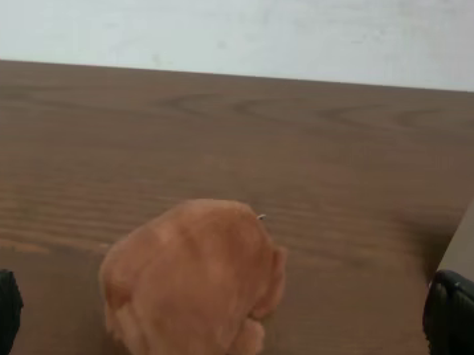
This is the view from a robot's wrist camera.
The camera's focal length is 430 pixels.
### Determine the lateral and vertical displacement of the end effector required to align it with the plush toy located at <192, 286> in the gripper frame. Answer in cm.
Left: 1.1 cm and down: 8.5 cm

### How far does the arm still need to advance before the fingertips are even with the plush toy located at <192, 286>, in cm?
8.8 cm

